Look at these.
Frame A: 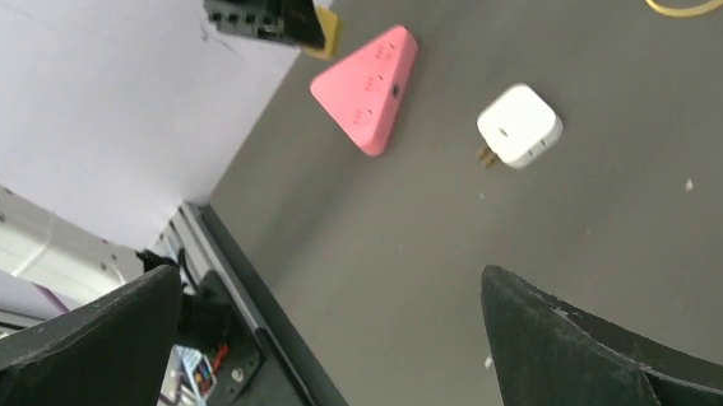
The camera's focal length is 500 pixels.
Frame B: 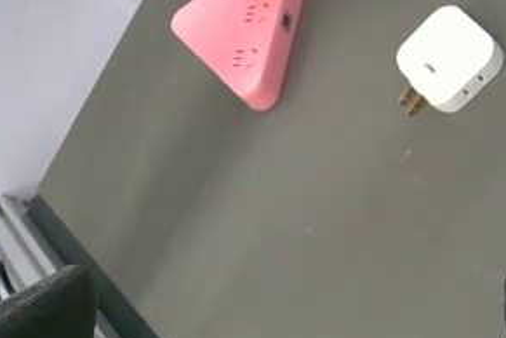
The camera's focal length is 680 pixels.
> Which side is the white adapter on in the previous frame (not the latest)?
right
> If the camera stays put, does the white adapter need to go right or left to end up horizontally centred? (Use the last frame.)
left
